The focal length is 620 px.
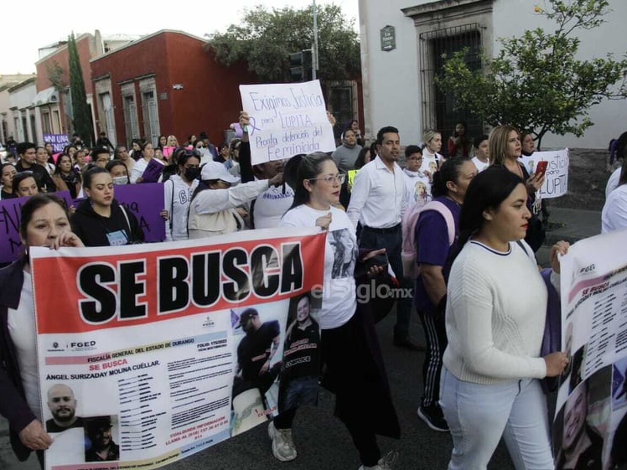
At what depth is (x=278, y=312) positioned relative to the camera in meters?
2.99

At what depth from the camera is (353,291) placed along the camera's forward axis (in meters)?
3.41

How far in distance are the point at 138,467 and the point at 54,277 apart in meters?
0.87

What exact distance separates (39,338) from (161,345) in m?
0.47

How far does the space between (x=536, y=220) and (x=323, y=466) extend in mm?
2080

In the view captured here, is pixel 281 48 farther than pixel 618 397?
Yes

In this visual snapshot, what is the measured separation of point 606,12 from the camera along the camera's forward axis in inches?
426

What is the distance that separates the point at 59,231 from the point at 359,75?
23.9 metres

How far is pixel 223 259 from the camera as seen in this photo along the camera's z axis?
280 cm

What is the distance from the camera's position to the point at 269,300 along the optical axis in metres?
2.94

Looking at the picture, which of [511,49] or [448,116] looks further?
[448,116]

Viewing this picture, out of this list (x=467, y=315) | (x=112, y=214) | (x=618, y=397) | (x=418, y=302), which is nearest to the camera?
(x=467, y=315)

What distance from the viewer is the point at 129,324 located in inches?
98.8

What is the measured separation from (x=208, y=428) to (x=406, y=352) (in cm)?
285

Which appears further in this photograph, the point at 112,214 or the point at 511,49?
the point at 511,49

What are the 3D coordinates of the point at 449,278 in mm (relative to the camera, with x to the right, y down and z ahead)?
(529, 169, 2413)

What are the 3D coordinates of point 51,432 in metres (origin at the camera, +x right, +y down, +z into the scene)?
(-1.01, 0.77, 2.39)

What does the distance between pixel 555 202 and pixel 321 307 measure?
10337 mm

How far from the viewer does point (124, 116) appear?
2971 centimetres

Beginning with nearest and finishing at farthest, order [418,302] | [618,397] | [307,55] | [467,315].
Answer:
[467,315], [618,397], [418,302], [307,55]

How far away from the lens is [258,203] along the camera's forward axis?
5.01m

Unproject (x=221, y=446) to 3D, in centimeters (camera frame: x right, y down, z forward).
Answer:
(-58, 133, 389)

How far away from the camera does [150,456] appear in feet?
8.48
